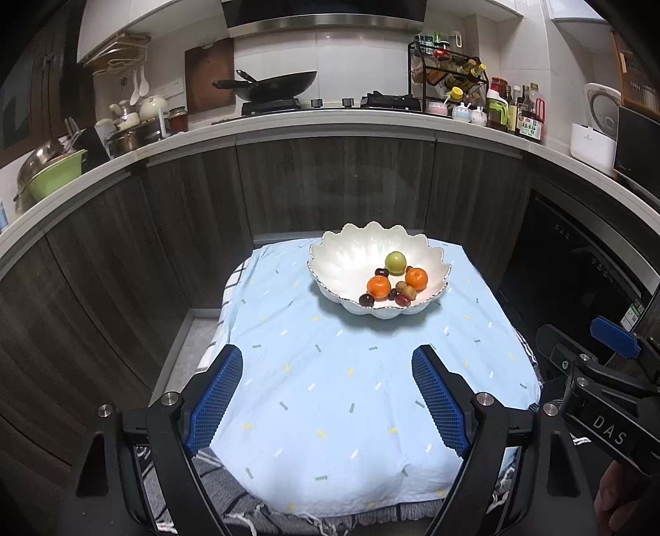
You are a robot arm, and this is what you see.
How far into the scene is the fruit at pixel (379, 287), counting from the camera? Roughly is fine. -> Approx. 0.47 m.
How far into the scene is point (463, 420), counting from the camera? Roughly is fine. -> Approx. 0.06 m.
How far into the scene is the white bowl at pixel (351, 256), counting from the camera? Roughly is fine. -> Approx. 0.58 m.
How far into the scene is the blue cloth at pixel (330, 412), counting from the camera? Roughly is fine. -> Approx. 0.31 m.
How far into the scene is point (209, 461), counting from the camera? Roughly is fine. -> Approx. 0.23 m.
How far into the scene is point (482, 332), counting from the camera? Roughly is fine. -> Approx. 0.40 m.
